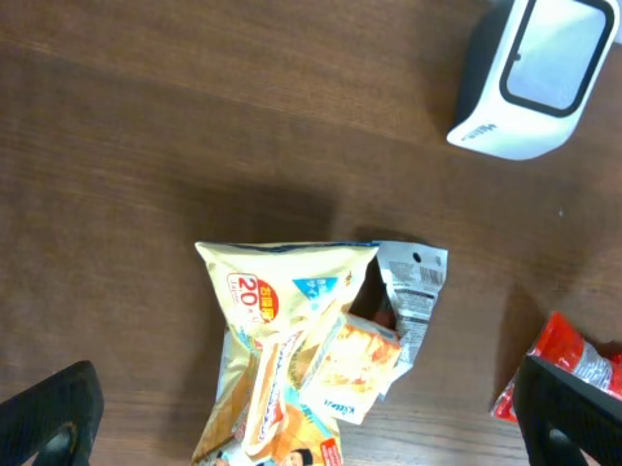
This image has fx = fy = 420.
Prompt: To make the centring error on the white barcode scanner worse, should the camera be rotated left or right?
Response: left

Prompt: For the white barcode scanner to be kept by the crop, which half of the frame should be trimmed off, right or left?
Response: left

